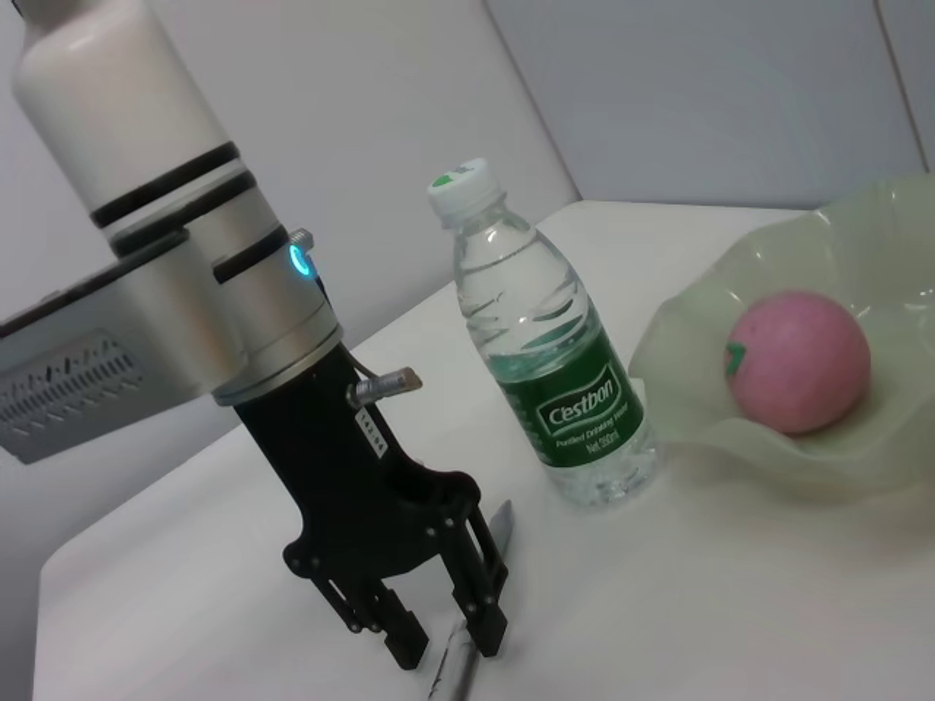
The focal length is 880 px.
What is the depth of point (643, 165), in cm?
77.0
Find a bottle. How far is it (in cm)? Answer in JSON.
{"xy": [548, 343], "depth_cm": 40.5}
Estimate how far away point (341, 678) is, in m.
0.433
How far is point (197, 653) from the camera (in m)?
0.515
